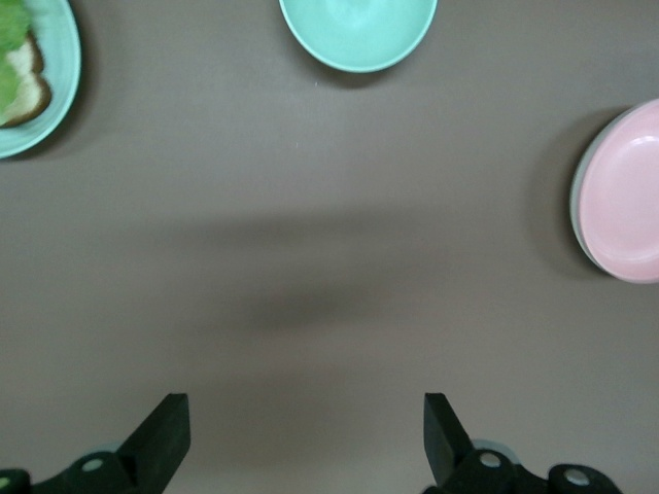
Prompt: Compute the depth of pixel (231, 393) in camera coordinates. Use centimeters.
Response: 45.8

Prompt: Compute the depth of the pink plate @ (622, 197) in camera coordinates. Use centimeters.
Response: 44.3

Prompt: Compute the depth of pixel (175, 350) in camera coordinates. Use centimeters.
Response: 43.9

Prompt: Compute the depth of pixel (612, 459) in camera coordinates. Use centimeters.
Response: 54.3

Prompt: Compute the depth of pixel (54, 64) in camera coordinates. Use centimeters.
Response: 35.8

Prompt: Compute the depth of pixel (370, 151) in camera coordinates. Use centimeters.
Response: 41.0

